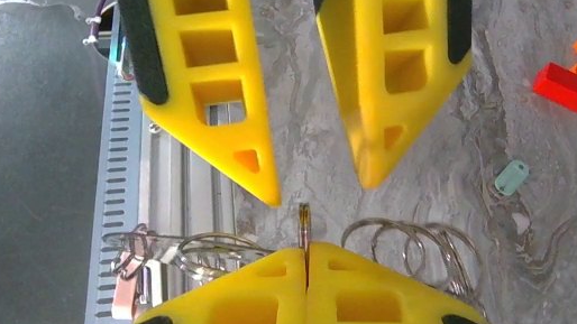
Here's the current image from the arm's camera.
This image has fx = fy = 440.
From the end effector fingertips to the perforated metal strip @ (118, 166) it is 38.8 centimetres.
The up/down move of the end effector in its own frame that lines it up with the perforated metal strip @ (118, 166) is 17.1 centimetres down.
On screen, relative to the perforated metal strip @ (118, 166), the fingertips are lower.
